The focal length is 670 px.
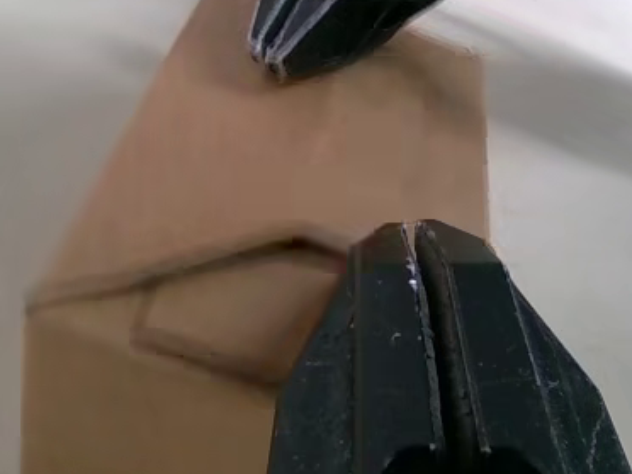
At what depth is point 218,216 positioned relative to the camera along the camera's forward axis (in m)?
0.101

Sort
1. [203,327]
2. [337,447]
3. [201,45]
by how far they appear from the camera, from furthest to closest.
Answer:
[201,45]
[203,327]
[337,447]

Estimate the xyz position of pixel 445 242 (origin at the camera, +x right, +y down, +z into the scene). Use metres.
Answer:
(0.016, 0.001, 0.081)

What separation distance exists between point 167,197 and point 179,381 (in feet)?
0.092

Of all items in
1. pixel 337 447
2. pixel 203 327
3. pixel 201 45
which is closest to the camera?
pixel 337 447

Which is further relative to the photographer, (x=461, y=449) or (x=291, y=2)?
(x=291, y=2)

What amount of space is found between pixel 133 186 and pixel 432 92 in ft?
0.217

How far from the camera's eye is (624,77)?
0.345m

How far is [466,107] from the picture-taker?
0.138m

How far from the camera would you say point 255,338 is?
0.297 feet

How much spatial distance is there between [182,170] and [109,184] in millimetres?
11

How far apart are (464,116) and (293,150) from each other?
0.043 metres

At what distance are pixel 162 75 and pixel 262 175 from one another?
2.8 cm

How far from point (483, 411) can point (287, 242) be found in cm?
5.1

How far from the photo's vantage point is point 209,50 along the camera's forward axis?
0.123m

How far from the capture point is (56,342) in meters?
0.089

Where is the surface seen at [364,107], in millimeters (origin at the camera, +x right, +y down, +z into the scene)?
(9, -25, 125)

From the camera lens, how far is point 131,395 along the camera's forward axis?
9.5 cm

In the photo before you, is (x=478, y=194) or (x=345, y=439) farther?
(x=478, y=194)

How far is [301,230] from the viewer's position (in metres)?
0.104

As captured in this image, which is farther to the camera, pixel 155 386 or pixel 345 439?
pixel 155 386

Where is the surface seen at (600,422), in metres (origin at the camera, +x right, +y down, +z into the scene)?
(0.027, 0.017, 0.062)

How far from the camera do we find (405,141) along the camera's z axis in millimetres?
125
